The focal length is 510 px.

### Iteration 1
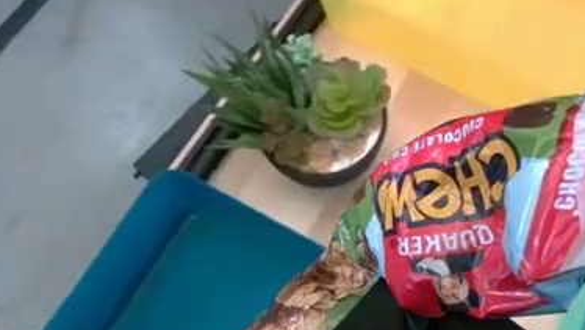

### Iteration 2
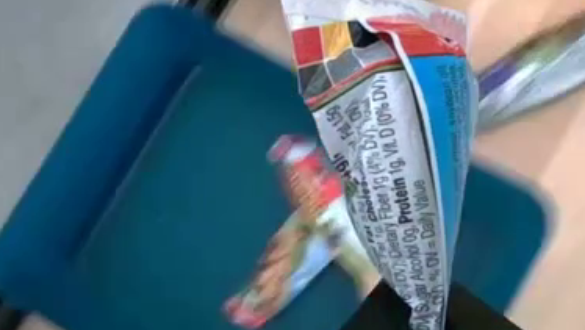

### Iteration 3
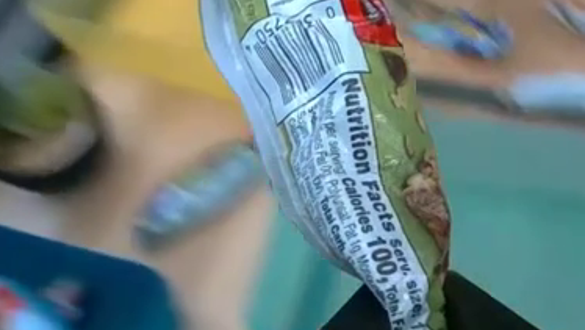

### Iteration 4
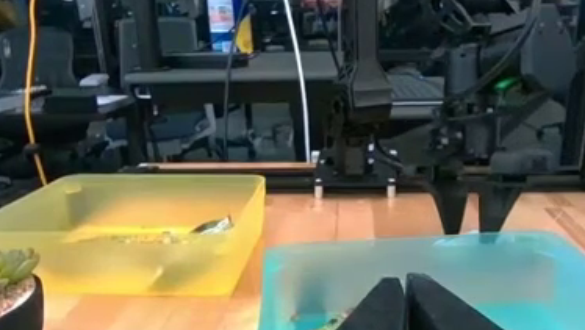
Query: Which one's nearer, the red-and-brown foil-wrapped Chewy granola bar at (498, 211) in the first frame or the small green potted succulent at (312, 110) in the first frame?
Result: red-and-brown foil-wrapped Chewy granola bar
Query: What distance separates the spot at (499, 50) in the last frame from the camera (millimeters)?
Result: 456
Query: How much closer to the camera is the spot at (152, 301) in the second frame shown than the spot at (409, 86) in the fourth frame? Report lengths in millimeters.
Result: 915
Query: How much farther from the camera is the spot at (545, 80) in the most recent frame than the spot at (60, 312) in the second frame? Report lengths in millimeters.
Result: 141
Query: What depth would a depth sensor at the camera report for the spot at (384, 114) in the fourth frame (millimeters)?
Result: 713
